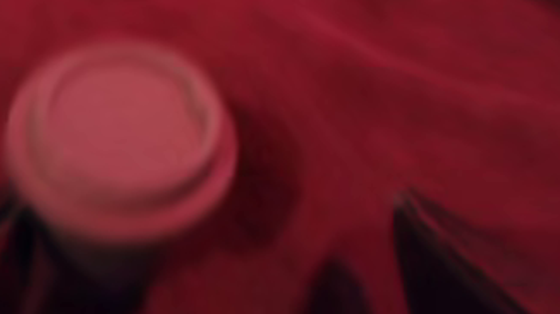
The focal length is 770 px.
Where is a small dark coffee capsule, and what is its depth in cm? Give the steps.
Position in the image: (117, 144)
Endpoints: (18, 195), (219, 94)
Apparent span = sqrt((219 - 18)**2 + (195 - 94)**2) = 225 px
Actual span ~ 3.5 cm
Distance from the camera = focal length * actual span / apparent span = 770 * 3.5 / 225 = 12.0 cm
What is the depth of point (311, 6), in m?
0.199
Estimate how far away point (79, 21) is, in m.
0.186
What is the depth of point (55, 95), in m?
0.120
